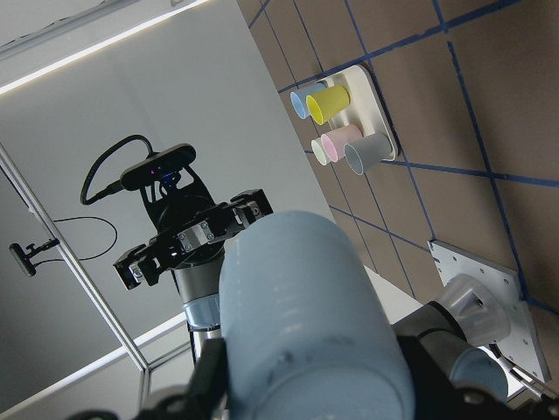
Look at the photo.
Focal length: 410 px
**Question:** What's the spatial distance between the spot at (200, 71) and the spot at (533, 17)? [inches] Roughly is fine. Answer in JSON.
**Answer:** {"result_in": 82}

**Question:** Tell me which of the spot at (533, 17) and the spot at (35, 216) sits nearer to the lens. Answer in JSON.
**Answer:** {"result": "spot at (533, 17)"}

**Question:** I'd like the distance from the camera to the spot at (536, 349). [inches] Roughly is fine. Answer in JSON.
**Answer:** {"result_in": 29}

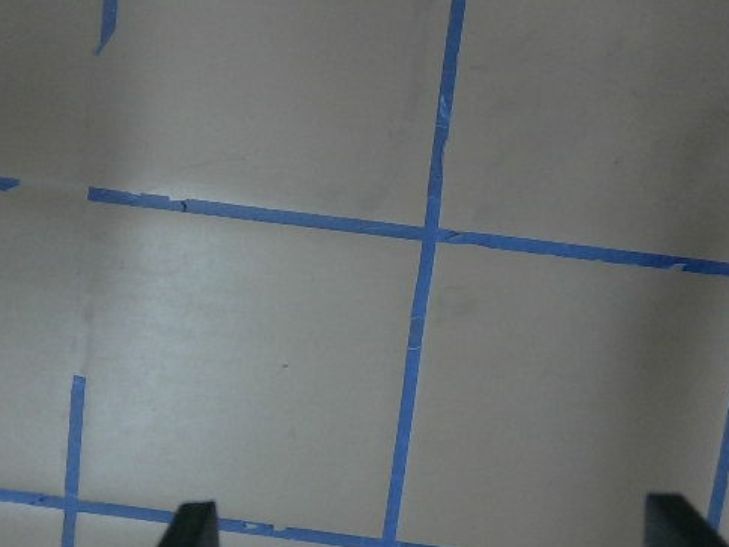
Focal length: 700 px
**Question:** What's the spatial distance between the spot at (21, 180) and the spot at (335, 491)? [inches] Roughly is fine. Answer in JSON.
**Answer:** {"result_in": 13}

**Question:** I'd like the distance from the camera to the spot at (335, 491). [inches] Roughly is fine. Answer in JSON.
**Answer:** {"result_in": 21}

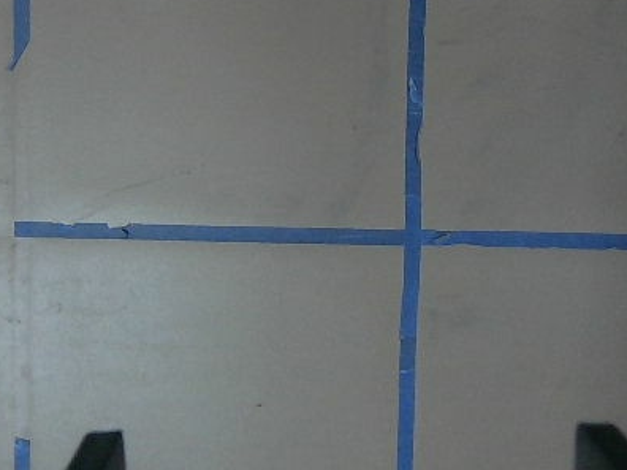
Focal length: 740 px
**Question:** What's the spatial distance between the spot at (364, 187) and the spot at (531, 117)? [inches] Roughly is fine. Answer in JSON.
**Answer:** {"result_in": 4}

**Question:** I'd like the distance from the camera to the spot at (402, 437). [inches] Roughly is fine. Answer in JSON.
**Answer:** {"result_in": 19}

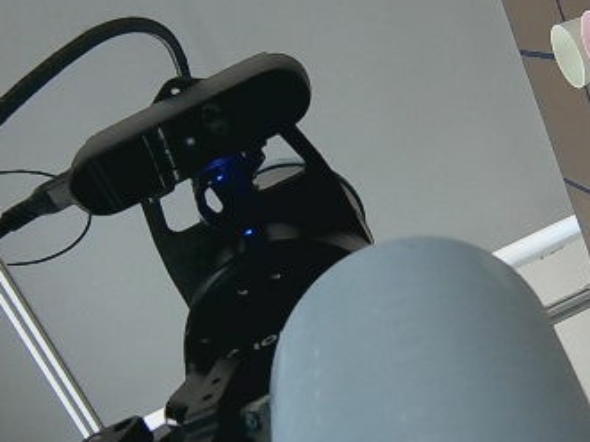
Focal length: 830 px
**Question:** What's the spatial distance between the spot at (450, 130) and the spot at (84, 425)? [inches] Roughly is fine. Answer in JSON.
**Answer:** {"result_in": 54}

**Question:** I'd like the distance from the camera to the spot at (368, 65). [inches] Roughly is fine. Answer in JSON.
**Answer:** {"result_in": 90}

